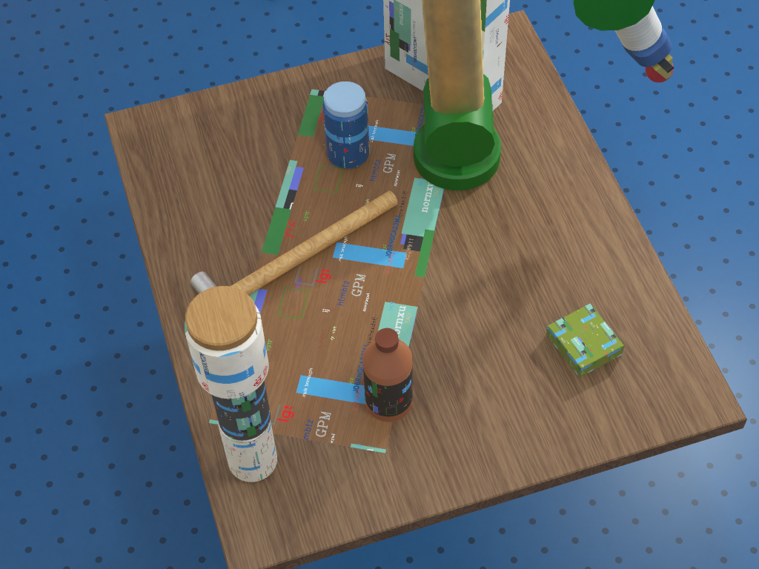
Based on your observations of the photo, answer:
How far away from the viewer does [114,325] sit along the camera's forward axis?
2.669 meters

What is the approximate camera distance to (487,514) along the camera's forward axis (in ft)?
7.942

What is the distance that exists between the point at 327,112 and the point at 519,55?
398 millimetres

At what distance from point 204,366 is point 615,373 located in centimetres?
63.2

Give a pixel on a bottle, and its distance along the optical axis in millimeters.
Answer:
(388, 376), 1717 millimeters

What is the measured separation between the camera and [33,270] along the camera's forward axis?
275.1 cm

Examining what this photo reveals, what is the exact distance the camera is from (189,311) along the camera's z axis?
4.873 ft

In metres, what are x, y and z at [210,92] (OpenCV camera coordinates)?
(-0.276, -0.314, 2.164)

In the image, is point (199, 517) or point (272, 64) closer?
point (199, 517)

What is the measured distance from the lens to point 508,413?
5.964ft

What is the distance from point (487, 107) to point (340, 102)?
0.217 metres

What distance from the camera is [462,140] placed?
6.409ft

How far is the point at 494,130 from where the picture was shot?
2059 mm

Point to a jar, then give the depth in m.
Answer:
[346, 124], 1.975 m

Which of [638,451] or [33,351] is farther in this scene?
[33,351]

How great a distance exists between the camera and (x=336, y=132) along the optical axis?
1.994 meters

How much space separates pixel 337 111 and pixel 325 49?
117.2 centimetres

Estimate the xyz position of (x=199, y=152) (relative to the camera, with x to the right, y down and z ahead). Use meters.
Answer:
(-0.283, -0.207, 2.091)

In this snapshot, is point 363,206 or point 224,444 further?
point 363,206
